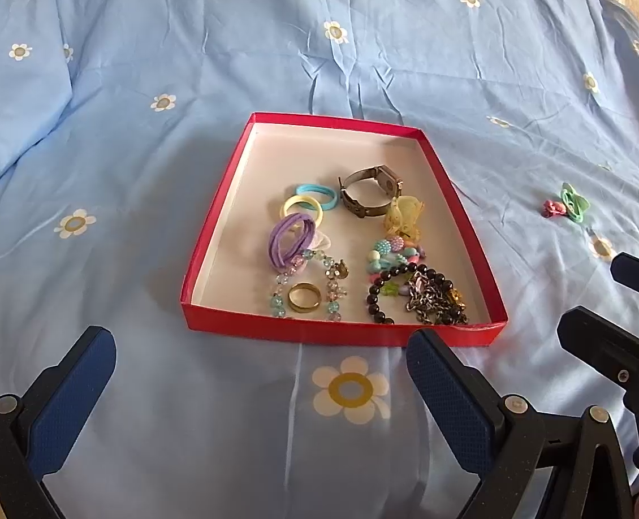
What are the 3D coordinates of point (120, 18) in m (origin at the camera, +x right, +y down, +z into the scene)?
(-0.373, -0.472, 0.478)

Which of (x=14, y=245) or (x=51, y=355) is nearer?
(x=51, y=355)

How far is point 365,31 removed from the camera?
1.746ft

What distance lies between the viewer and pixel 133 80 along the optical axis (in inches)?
20.63

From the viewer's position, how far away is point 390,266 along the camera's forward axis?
0.266 metres

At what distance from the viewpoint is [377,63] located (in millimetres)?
546

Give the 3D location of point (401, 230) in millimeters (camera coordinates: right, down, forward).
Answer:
(68, -23, 281)

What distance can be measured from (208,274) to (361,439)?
0.509 feet

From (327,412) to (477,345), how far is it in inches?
4.38

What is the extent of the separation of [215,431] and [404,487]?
112mm

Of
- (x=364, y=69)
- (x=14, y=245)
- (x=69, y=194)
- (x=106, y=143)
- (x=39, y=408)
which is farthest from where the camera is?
(x=364, y=69)

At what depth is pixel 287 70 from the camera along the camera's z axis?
0.531 metres

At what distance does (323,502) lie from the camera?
153 millimetres

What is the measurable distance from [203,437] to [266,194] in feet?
0.726

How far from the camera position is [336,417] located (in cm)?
18.4

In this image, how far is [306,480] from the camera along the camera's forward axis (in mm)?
161

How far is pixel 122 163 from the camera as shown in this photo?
0.393 metres

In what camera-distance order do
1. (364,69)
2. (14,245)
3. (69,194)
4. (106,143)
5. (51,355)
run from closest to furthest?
(51,355) < (14,245) < (69,194) < (106,143) < (364,69)

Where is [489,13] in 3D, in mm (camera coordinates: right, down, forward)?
(382, -486, 529)

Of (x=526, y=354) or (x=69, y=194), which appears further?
(x=69, y=194)

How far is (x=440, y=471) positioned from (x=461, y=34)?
0.707m

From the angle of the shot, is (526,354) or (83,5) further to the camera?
(83,5)

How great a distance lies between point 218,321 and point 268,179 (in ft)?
0.592
